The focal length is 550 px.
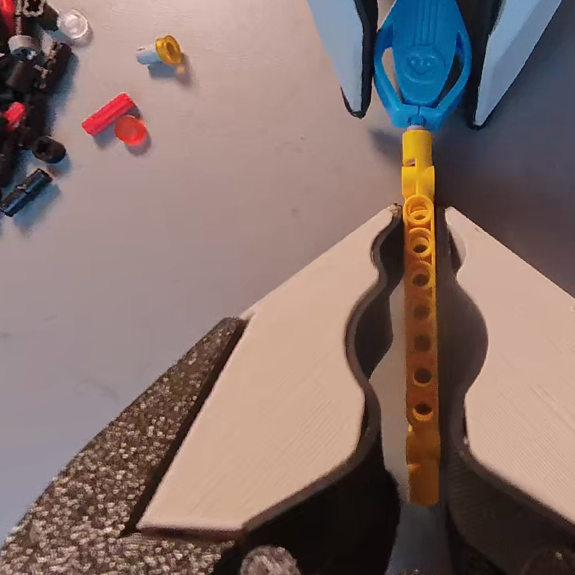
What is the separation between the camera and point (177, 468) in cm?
7.7

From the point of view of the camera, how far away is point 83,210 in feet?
0.60

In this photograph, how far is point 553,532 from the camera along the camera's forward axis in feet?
0.20

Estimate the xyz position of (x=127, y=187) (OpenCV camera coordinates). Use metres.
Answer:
(-0.043, -0.030, 0.179)

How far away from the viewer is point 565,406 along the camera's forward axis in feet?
0.24

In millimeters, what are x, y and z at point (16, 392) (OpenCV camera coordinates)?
(-72, 30, 182)

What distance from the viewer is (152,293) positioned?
17.3 centimetres

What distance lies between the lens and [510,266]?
10.1 cm

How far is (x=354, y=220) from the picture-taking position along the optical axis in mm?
157

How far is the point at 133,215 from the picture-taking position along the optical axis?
0.18 m

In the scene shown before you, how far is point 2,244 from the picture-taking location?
0.19 metres
